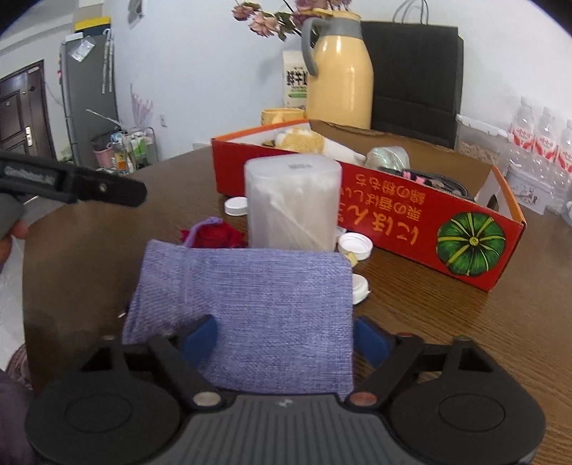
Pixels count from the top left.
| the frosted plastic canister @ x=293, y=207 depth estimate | 0.168 meters. |
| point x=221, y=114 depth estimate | 1.040 meters. |
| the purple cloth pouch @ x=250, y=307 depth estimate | 0.131 meters. |
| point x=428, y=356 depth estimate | 0.078 meters. |
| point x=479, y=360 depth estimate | 0.068 meters. |
